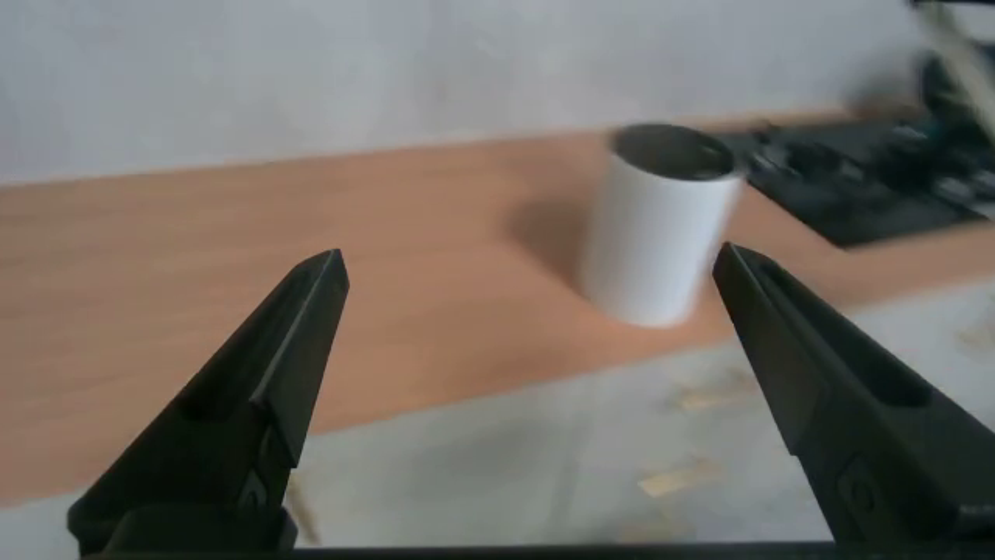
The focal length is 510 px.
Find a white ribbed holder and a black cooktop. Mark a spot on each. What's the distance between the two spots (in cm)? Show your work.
White ribbed holder: at (664, 203), depth ≈ 49.1 cm
Black cooktop: at (879, 179), depth ≈ 92.6 cm
Offset across the image ≈ 56.1 cm
Depth offset = 92.6 - 49.1 = 43.5 cm
Total distance = √(offset across the image² + depth offset²) = √(56.1² + 43.5²) = 71.0 cm
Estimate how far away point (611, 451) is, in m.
0.734
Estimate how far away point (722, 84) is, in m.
1.103
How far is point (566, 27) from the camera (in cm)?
91.3
